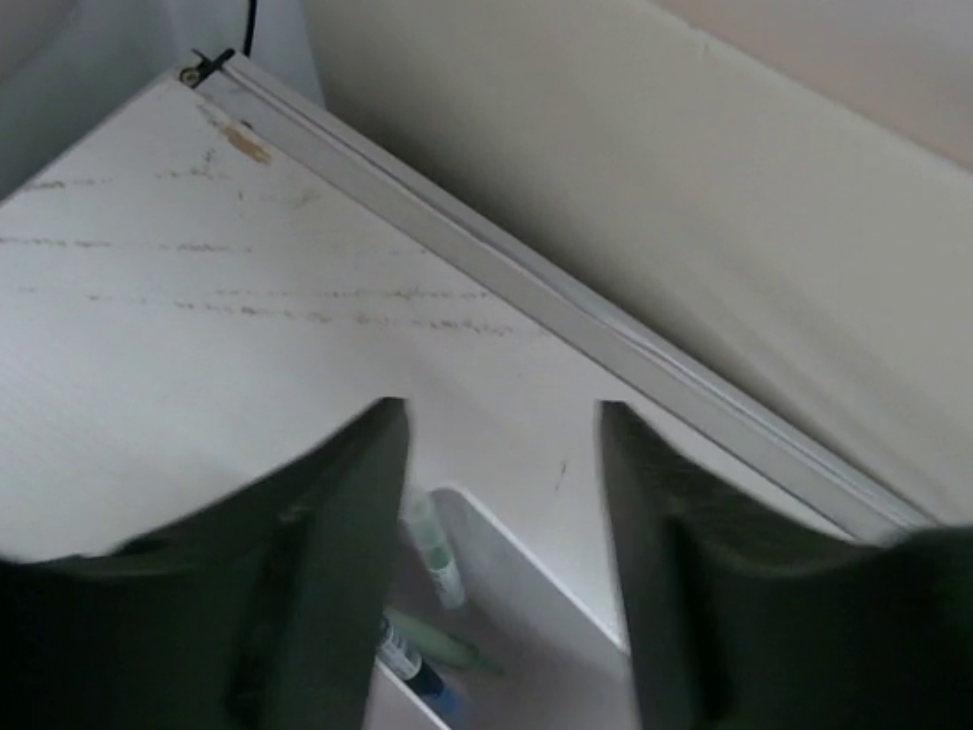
Where is the white container @ (562, 698) left-right relative to the gripper fingers, and how far? Use a full sentence. -> With respect to the gripper tips, the lateral displacement of the white container @ (562, 698) is 20 millimetres right.
Need depth of the white container @ (562, 698) from the camera. Use a full sentence. -> The white container @ (562, 698) lies at roughly 295 millimetres from the camera.
